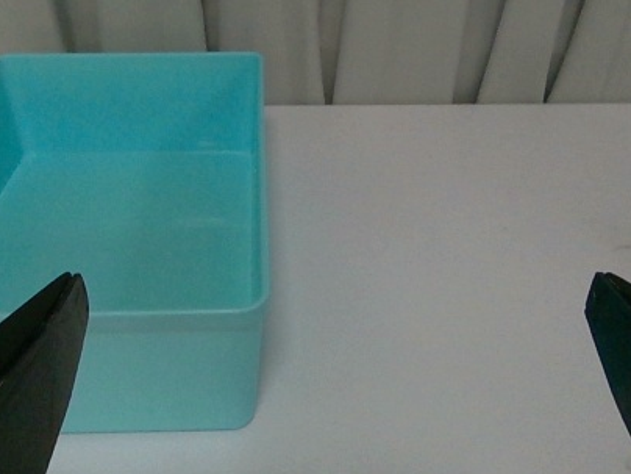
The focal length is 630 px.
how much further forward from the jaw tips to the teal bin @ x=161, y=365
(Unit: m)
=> Looks like 0.132 m.
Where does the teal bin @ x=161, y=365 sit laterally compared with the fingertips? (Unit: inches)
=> About 2.4 in to the left, I think.
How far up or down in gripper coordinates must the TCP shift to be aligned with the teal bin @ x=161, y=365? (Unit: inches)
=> You'd move 6.9 in down.
